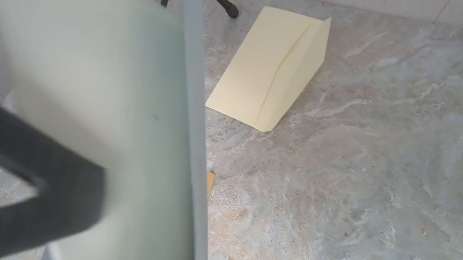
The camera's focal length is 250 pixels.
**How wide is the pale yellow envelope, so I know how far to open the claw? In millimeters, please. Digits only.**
139

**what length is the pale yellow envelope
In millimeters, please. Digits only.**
222

